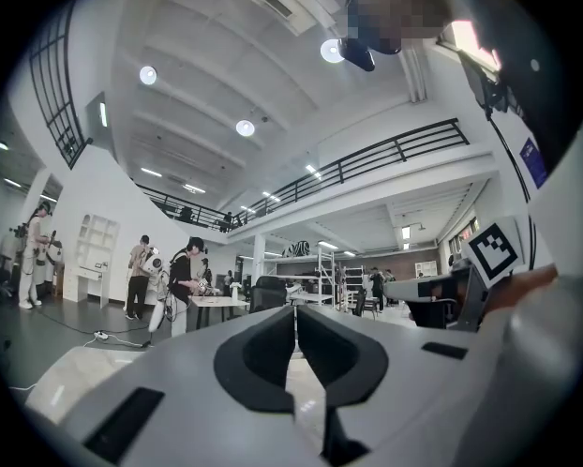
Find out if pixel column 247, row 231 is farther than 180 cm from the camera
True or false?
true
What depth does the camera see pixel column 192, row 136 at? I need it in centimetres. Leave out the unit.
381.9
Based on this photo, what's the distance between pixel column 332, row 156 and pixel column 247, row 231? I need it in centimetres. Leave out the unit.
325.3
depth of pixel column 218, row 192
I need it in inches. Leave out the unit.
269.4
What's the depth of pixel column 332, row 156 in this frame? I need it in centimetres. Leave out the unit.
309.9
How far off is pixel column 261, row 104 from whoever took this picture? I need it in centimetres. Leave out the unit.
314.4
